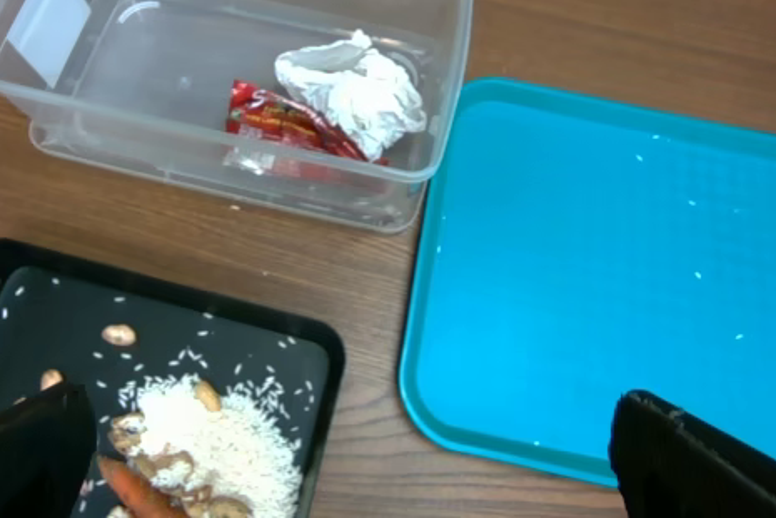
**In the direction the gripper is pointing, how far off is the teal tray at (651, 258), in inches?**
12.0 inches

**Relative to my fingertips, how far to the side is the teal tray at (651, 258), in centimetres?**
Right 23.7 centimetres

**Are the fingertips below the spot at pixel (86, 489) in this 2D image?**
No

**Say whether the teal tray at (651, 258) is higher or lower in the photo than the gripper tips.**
Higher

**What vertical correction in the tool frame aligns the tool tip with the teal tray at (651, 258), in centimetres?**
Down 14.6 centimetres

